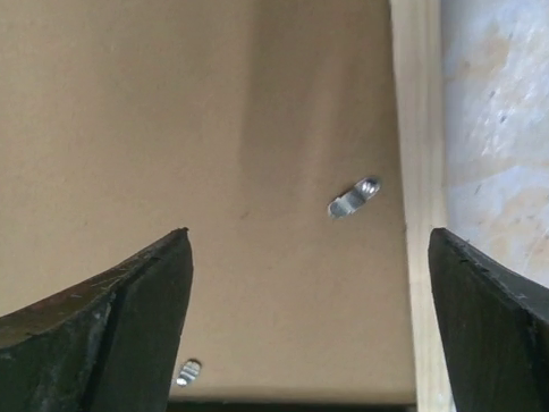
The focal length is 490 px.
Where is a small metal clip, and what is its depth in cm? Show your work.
Position in the image: (355, 198)
Edge pixels: (330, 214), (378, 181)
Apparent size = sqrt((378 - 330)^2 + (214 - 181)^2) = 58 px
Real size ≈ 2.4 cm
Distance = focal length * real size / apparent size = 490 * 2.4 / 58 = 20.3 cm
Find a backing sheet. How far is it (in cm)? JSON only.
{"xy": [126, 98], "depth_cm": 19.0}
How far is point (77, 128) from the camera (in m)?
0.200
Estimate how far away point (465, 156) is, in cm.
18.3
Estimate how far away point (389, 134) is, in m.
0.183
